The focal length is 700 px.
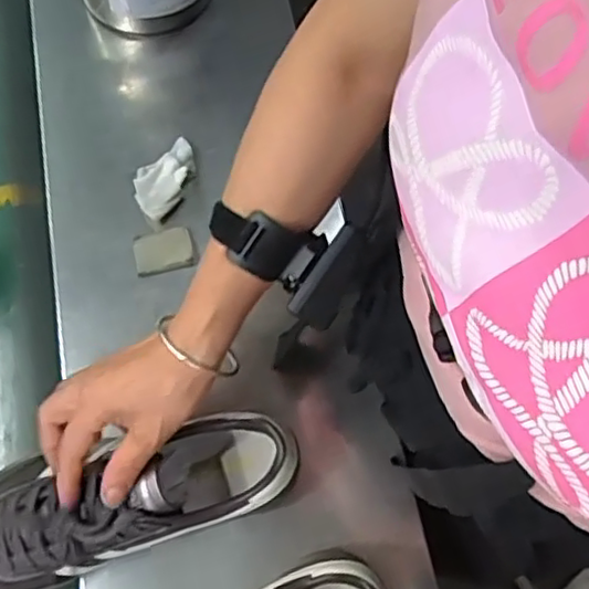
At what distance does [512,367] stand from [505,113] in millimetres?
99

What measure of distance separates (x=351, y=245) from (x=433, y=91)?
180mm

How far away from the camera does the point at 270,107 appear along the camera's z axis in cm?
40.7

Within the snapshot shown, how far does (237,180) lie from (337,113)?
0.239ft

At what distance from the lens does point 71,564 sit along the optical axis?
1.620 ft

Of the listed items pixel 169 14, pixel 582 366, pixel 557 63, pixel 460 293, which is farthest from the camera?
pixel 169 14

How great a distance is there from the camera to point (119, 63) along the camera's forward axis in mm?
729

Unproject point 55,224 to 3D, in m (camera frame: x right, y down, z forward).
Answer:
(-0.211, -0.062, 0.618)

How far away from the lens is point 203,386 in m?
0.44

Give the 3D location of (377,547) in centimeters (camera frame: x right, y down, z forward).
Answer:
(6.8, 20.7, 58.7)

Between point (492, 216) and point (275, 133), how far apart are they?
6.79 inches

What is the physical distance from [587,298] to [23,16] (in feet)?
2.57

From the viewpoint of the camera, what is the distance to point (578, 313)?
0.25 metres

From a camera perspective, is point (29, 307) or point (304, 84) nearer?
point (304, 84)

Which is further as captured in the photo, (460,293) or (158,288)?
(158,288)

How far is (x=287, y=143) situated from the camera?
40.8cm

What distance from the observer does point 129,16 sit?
2.301ft

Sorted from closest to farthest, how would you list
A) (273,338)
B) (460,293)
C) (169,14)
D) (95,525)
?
(460,293) < (95,525) < (273,338) < (169,14)

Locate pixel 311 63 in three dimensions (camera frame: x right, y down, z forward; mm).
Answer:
(9, -133, 393)

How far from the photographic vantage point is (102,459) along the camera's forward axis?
50.5 centimetres

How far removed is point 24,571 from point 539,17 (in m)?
0.48

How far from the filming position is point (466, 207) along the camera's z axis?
0.28m
